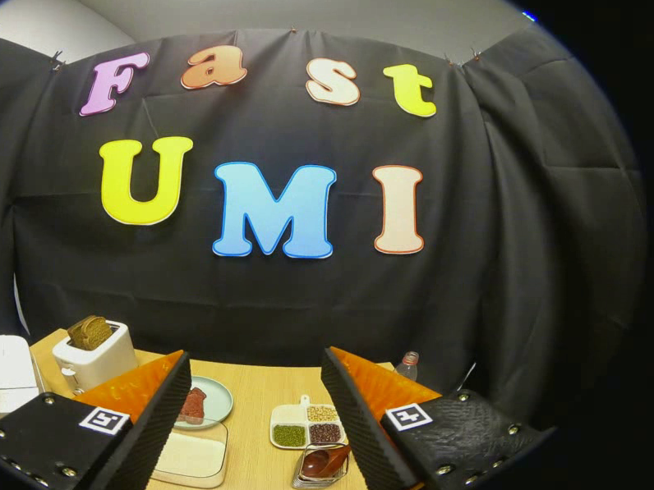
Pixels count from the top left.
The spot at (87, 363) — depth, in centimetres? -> Depth: 30.4 cm.
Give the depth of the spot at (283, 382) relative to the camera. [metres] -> Looks like 0.594 m.
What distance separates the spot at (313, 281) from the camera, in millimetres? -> 769 mm.
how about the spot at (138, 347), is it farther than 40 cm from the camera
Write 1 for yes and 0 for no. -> 1
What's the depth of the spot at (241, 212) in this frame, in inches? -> 27.8 in.
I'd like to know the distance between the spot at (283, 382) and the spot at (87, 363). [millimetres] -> My estimate is 473 mm.
